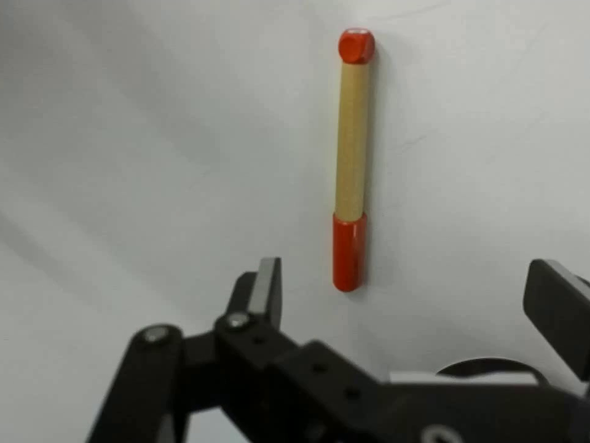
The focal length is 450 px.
How much is the width of the marker? Use a full sentence.
Side to side, the width of the marker is about 1.4 cm.
